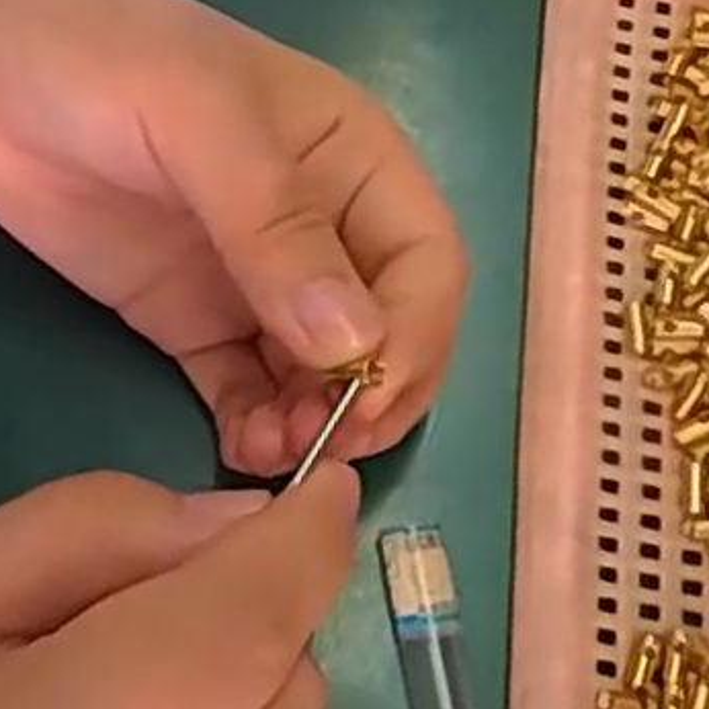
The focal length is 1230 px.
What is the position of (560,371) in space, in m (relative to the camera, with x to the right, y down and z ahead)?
(0.043, 0.003, 0.265)

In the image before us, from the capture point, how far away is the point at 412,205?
0.224 m

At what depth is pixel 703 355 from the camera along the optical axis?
0.865 ft

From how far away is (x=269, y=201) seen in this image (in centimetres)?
20.0

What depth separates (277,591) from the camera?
165 millimetres

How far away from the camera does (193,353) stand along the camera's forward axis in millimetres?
259

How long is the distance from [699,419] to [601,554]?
0.115ft

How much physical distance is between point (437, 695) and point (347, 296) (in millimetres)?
92

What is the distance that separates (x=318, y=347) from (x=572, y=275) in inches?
3.58

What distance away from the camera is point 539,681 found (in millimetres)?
248

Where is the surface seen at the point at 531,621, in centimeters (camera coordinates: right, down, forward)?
(3.5, 5.3, 25.3)

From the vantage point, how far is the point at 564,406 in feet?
0.862

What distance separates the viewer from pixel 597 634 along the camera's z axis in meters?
0.251

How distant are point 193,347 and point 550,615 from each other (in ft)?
0.294

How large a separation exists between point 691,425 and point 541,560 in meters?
0.042

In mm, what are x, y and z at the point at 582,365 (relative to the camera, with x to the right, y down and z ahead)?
(48, 2, 266)

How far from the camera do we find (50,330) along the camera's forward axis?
11.21 inches

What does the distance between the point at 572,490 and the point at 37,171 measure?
125mm
